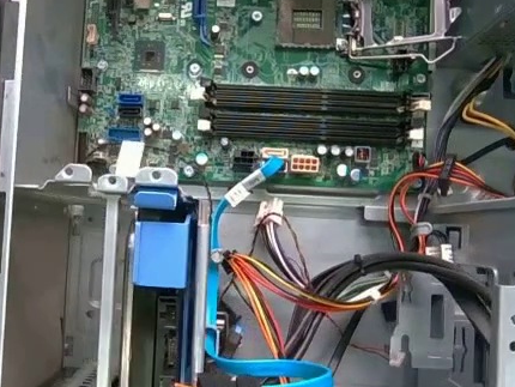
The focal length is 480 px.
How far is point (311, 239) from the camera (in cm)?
33.8
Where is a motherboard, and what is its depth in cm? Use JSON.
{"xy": [223, 22], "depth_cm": 33.4}
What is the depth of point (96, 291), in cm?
34.6
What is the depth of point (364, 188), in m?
0.328
